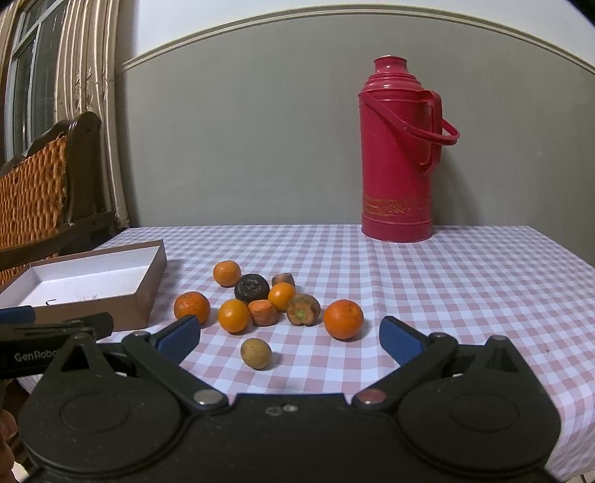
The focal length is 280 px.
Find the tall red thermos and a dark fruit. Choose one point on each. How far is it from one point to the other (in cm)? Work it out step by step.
Tall red thermos: pixel (398, 167), depth ≈ 45.4 cm
Dark fruit: pixel (252, 288), depth ≈ 32.3 cm
Offset in the image plane ≈ 30.6 cm
Depth offset = 45.4 - 32.3 = 13.1 cm
Straight-line distance = sqrt(offset in the image plane^2 + depth offset^2) = sqrt(30.6^2 + 13.1^2) = 33.3 cm
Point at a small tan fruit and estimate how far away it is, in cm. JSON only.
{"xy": [256, 353], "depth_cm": 21.8}
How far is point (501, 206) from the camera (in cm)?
54.1
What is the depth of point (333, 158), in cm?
61.2
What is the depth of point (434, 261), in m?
0.404
